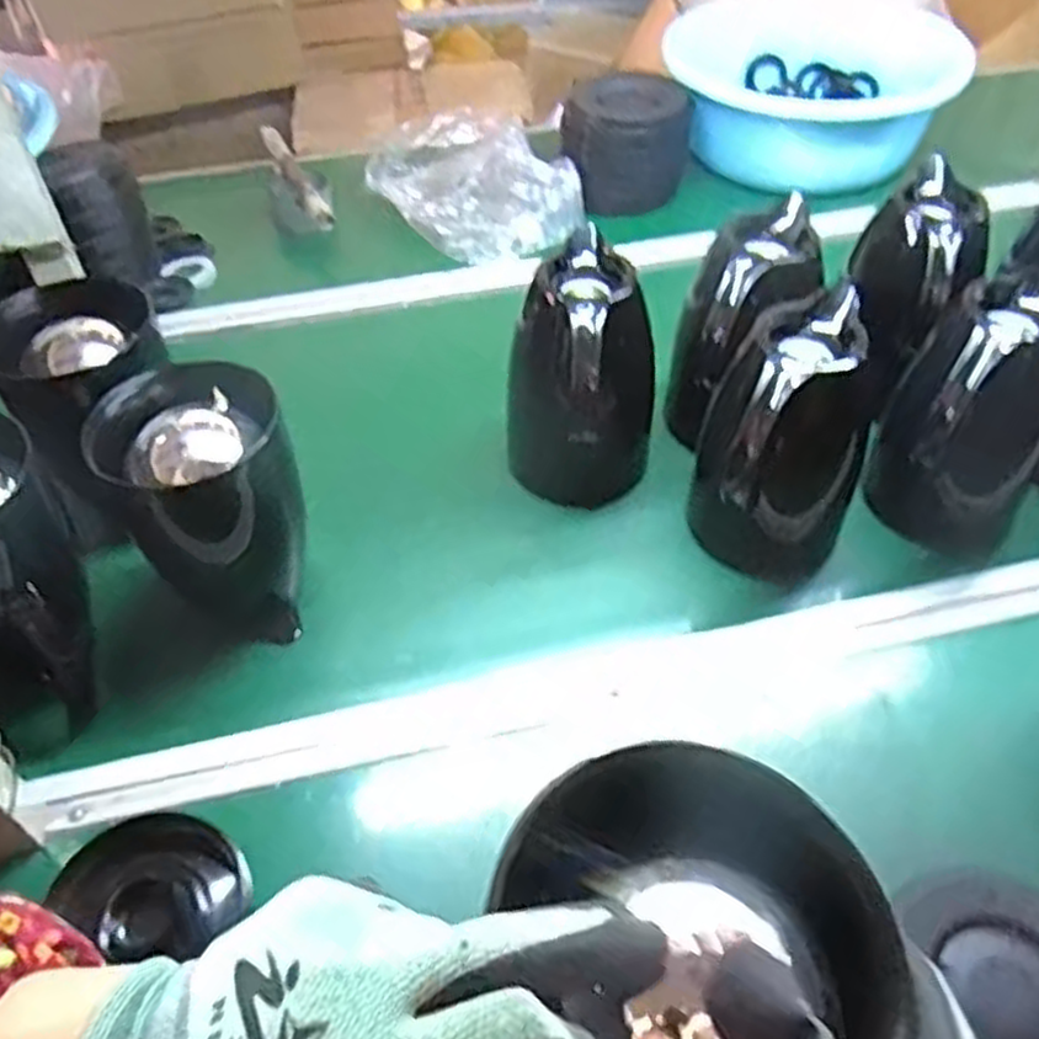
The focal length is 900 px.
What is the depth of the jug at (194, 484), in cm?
68.5
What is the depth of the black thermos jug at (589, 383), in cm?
75.4
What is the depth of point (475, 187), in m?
1.074
